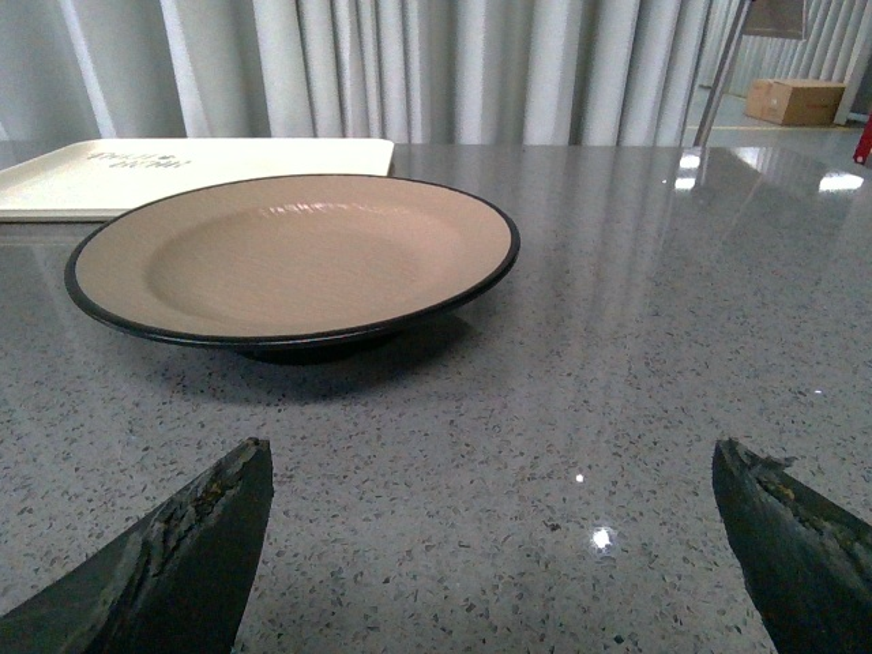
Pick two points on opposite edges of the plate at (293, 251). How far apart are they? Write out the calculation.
True size ≈ 20.4 cm
Edges: (66, 269), (510, 269)
Size in pixels = 510 − 66 = 444 px
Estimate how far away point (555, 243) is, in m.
0.41
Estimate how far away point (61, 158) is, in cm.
59.6
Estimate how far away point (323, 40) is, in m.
0.64
